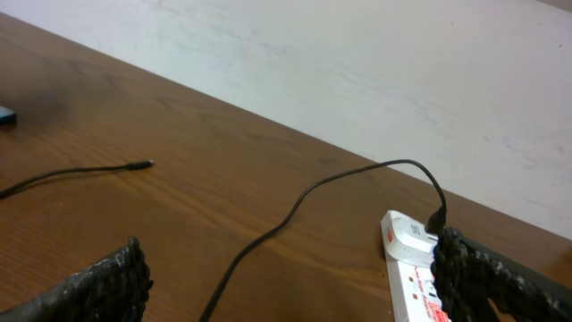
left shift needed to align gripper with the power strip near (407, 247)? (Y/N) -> N
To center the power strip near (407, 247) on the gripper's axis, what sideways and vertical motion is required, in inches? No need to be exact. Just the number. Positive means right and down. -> (5, 6)
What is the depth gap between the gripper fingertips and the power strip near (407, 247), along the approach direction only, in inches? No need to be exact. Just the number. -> 7
